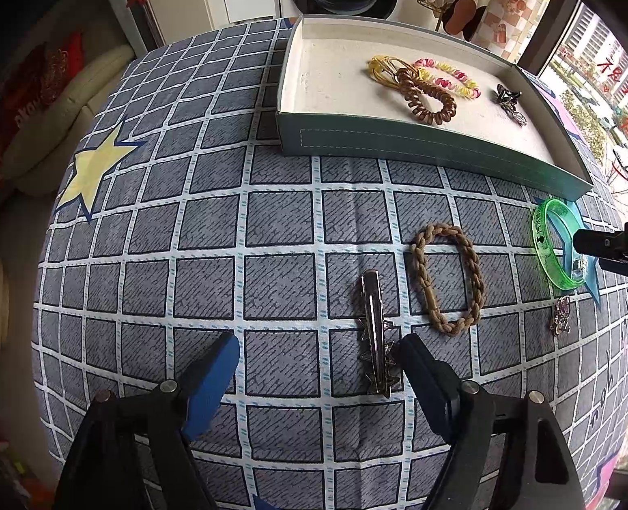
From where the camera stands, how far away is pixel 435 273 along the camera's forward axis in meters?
0.127

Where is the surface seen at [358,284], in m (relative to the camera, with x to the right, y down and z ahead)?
(0.023, 0.015, 0.127)

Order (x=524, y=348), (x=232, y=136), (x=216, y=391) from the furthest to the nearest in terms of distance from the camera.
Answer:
(x=232, y=136)
(x=524, y=348)
(x=216, y=391)

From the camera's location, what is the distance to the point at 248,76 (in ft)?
0.622

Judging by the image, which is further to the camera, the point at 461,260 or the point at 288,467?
the point at 461,260

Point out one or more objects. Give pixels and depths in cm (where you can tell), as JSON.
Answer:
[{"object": "yellow hair tie", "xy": [383, 69]}, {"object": "checked cloth", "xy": [276, 243], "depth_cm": 13.3}, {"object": "brown coil tie", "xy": [428, 99]}, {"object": "pink-and-yellow coil tie", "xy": [448, 78]}]

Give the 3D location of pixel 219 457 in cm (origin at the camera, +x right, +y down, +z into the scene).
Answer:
(-5.3, 10.9, 9.6)

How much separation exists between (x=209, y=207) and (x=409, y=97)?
0.164m

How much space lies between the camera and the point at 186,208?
143 mm

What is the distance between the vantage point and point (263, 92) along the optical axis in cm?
17.8

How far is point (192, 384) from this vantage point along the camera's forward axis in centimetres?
6.8

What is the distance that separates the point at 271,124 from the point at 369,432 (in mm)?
204

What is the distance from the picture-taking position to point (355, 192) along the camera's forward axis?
0.144 metres

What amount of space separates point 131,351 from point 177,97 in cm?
22.8

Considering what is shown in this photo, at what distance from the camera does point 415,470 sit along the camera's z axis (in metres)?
0.091

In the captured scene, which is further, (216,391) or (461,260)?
(461,260)

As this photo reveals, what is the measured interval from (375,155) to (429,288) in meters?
0.088

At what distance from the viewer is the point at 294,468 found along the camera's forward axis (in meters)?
0.095
